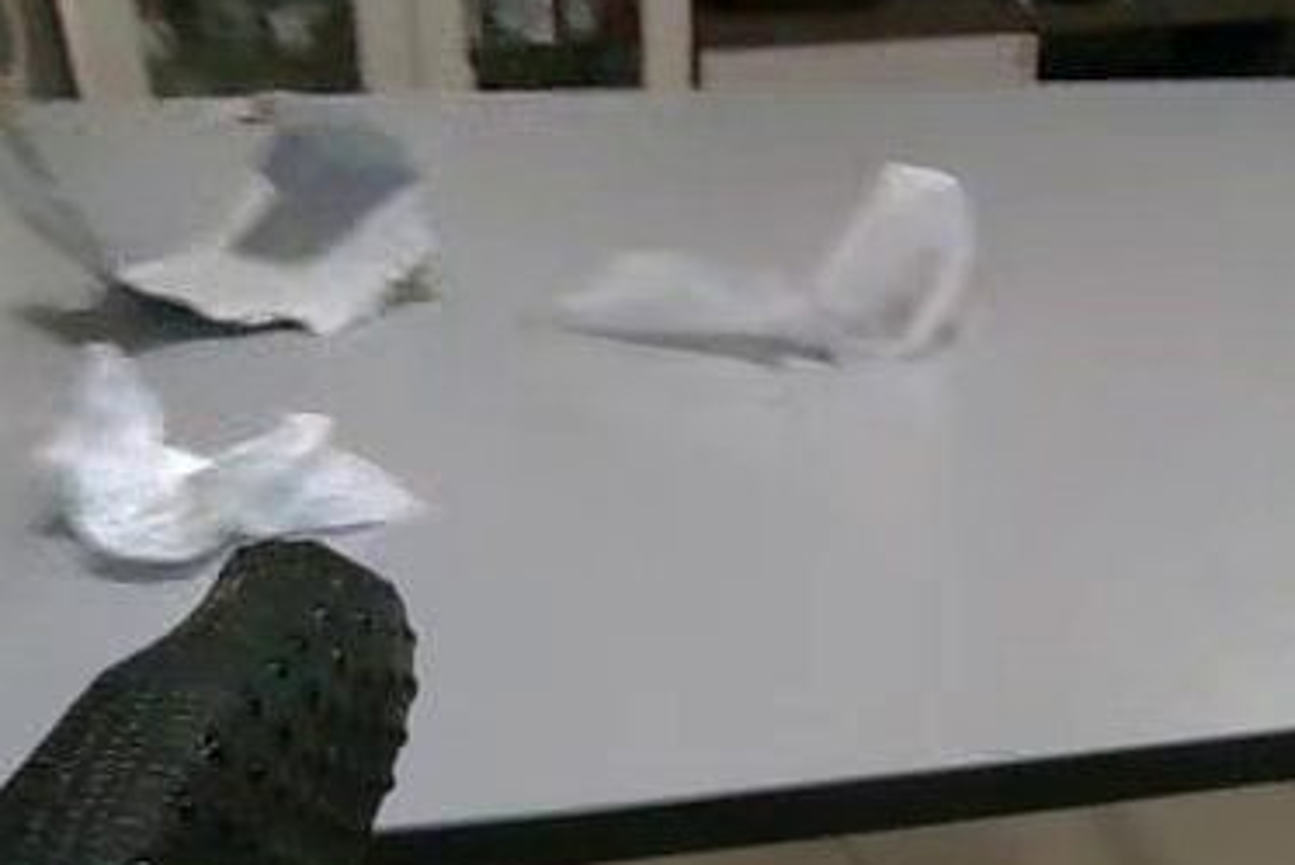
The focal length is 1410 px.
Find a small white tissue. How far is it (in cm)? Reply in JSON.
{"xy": [137, 498], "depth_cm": 35.8}
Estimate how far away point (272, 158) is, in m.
0.57
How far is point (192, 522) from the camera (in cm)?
35.9
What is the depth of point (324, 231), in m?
0.56
